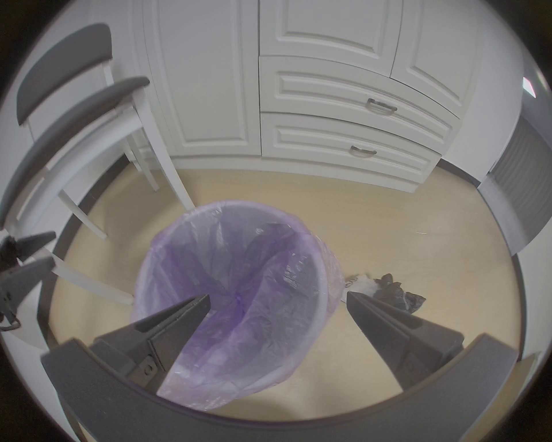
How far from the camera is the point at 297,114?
1.419 ft

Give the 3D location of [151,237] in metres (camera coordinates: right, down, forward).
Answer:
(-0.447, 0.058, 0.437)

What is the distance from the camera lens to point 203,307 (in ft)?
0.260

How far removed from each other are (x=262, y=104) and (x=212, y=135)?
23.9 centimetres

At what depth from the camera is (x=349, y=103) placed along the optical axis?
36.8 cm

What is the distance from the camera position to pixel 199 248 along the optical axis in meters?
0.209

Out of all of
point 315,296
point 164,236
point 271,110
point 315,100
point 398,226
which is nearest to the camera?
point 315,296

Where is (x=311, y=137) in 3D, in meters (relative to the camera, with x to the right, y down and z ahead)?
(0.130, -0.306, 0.494)

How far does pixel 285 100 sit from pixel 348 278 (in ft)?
1.887

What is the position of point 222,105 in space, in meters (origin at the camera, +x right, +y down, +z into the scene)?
(-0.187, -0.401, 0.419)

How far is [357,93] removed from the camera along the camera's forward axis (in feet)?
1.107

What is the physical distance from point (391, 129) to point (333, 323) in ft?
2.127

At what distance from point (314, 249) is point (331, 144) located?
19.23 inches

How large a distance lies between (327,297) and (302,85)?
0.533m

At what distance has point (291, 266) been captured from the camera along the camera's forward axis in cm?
18.3

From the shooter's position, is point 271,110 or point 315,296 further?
point 271,110

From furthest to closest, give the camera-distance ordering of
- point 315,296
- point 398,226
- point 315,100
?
point 398,226
point 315,100
point 315,296

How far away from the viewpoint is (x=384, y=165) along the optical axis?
52.6 centimetres

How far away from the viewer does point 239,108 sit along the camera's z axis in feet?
1.410

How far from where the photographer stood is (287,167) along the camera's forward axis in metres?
0.626

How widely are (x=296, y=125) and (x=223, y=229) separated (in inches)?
17.83

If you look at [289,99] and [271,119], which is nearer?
[289,99]

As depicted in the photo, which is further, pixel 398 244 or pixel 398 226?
pixel 398 226
